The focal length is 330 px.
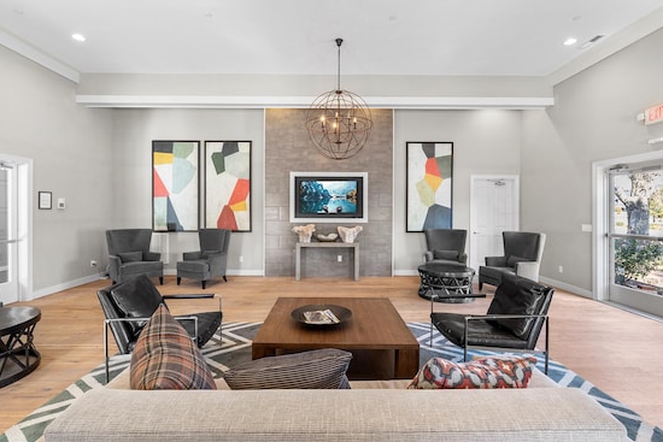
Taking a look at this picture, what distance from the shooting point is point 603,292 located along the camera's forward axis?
4752mm

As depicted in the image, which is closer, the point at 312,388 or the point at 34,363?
the point at 312,388

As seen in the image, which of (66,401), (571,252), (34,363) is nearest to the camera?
(66,401)

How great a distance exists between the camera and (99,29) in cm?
408

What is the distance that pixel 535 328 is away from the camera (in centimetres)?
244

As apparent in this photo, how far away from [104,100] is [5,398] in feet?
15.3

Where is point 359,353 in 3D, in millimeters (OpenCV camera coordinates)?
(213, 996, 2494)

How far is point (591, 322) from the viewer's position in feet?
12.8

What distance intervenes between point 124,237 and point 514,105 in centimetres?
700

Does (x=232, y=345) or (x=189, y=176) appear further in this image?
(x=189, y=176)

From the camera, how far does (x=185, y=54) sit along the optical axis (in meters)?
4.68

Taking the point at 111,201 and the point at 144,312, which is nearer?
the point at 144,312

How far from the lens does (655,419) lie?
2126 mm

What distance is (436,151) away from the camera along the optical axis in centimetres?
640

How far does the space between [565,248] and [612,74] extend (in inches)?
103

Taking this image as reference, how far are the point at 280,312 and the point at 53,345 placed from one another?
2308mm

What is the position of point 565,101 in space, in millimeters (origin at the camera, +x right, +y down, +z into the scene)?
(3754, -1917, 5212)

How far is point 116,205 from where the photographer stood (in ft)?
21.0

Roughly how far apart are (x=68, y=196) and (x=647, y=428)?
722cm

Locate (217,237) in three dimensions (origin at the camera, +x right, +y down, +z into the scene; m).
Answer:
(-2.07, 0.30, 5.96)

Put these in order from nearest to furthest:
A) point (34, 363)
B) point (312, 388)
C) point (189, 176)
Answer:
point (312, 388) < point (34, 363) < point (189, 176)

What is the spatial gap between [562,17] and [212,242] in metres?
6.02

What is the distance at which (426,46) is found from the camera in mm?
4430
